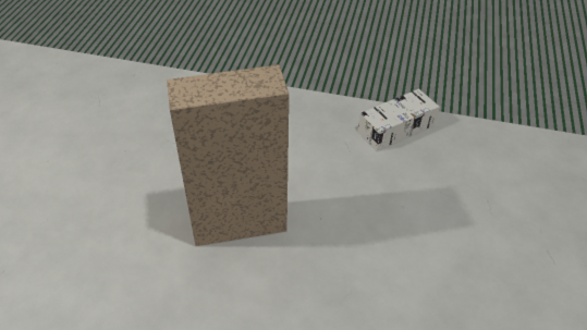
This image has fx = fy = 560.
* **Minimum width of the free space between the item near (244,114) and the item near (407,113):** 15.4 cm
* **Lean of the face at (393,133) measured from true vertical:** 1°
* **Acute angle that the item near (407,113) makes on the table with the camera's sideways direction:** 31°
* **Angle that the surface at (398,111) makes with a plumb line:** 90°
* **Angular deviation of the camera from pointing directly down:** 42°
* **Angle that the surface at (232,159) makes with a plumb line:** 0°
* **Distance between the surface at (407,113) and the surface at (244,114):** 30.7 cm
